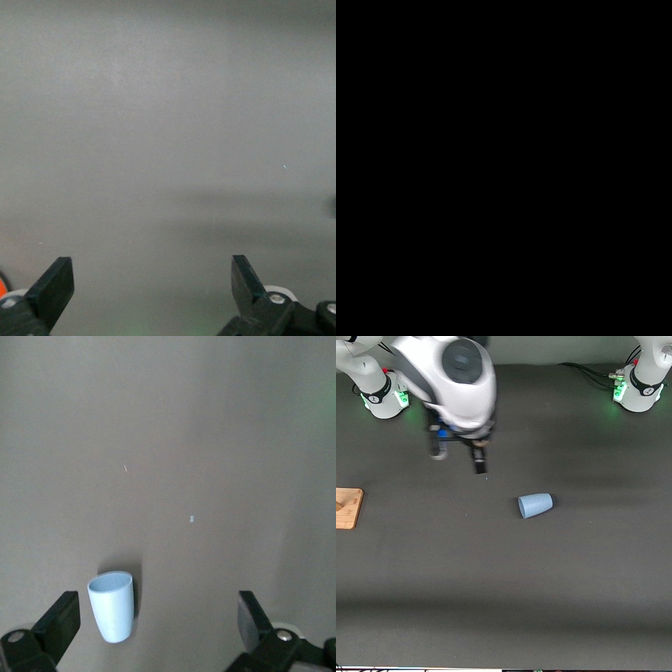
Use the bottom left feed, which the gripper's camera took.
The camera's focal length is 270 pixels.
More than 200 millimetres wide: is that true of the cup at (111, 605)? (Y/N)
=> N
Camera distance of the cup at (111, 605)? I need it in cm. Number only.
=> 47.0
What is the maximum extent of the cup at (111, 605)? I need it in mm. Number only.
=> 134
